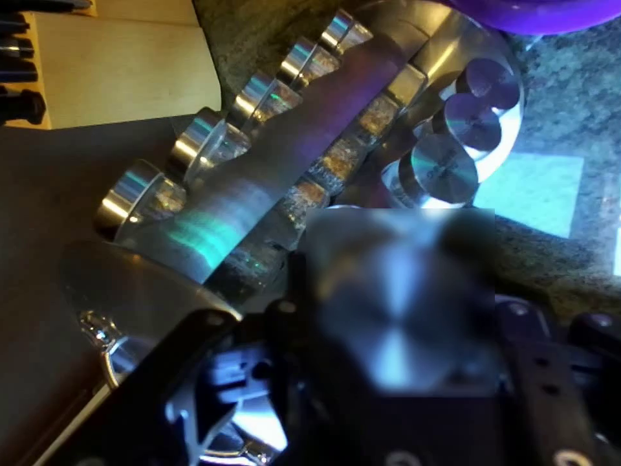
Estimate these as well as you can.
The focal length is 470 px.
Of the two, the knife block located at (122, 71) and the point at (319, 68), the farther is the knife block located at (122, 71).
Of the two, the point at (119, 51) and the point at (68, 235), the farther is the point at (68, 235).
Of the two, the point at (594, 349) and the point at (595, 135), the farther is the point at (595, 135).
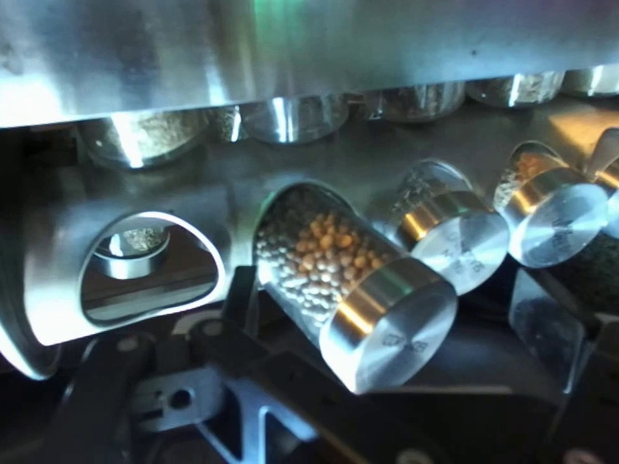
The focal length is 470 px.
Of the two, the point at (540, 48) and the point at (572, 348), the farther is the point at (540, 48).
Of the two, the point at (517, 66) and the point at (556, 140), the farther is the point at (556, 140).
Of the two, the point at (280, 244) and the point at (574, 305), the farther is the point at (280, 244).
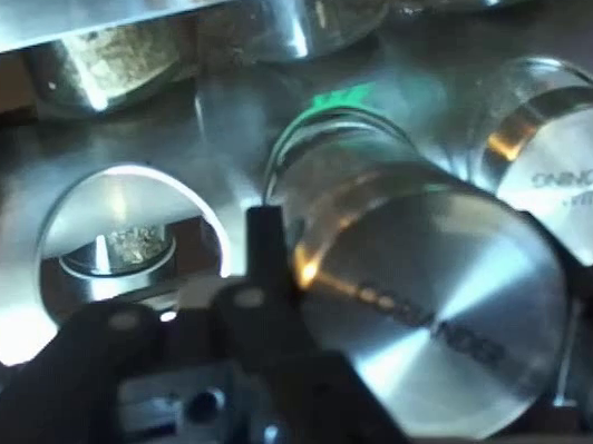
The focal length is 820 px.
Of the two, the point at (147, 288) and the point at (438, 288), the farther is the point at (147, 288).
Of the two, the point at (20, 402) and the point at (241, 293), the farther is the point at (241, 293).
